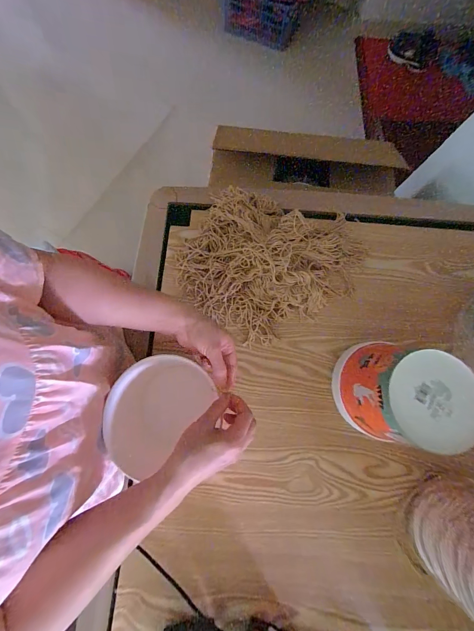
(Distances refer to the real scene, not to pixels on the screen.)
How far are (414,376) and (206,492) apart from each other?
0.389 m

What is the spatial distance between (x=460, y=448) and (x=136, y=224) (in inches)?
25.54

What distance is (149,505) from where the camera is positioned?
33.4 centimetres

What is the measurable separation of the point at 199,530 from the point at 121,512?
0.255 m

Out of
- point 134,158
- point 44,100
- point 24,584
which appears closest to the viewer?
point 24,584

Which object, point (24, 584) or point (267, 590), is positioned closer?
point (24, 584)

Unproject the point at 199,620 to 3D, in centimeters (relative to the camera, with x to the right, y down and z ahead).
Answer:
(-5.8, 45.0, 50.1)

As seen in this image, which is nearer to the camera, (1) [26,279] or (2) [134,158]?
(1) [26,279]

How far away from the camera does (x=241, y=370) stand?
56.0 centimetres

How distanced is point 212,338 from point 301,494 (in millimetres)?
337

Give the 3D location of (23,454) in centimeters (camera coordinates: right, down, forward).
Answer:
(-18.6, 11.6, 26.4)

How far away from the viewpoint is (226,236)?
55.9 cm

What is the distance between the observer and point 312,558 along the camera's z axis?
0.526 metres

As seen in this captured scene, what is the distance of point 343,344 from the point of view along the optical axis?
0.576m

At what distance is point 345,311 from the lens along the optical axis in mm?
581

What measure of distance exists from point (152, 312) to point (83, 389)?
0.398 feet

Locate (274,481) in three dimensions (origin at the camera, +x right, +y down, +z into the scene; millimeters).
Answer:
(64, 278, 542)

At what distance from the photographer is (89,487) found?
0.374 m

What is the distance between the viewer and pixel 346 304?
582 millimetres

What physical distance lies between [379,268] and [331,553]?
0.513 meters

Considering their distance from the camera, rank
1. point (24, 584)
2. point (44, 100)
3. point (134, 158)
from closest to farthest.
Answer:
point (24, 584)
point (44, 100)
point (134, 158)

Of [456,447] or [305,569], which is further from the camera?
[305,569]

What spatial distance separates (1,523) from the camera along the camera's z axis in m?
0.243
